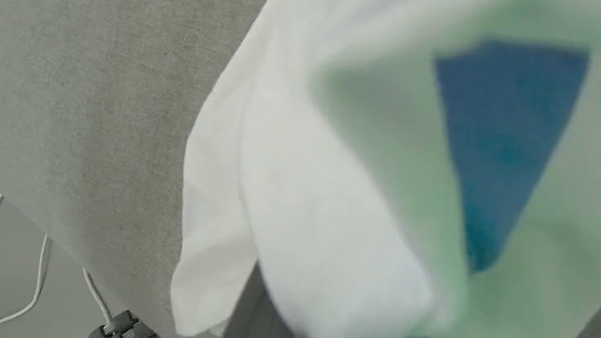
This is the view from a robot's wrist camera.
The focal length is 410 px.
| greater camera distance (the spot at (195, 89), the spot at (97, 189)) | the spot at (97, 189) |
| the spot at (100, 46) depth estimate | 26.2 centimetres |
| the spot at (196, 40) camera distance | 22.0 centimetres |
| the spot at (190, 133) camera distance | 21.7 centimetres |
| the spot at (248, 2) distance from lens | 20.5 centimetres |
